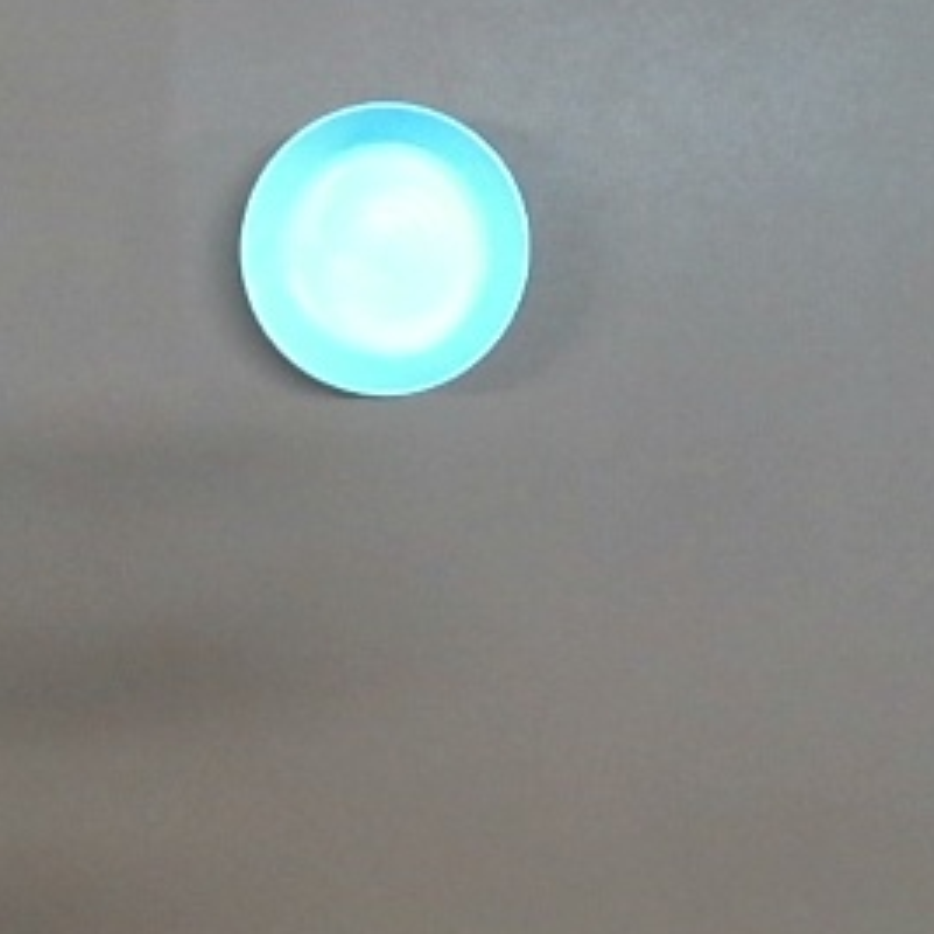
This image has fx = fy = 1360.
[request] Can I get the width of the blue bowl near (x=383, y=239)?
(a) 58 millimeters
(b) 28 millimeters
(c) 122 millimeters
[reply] (c)
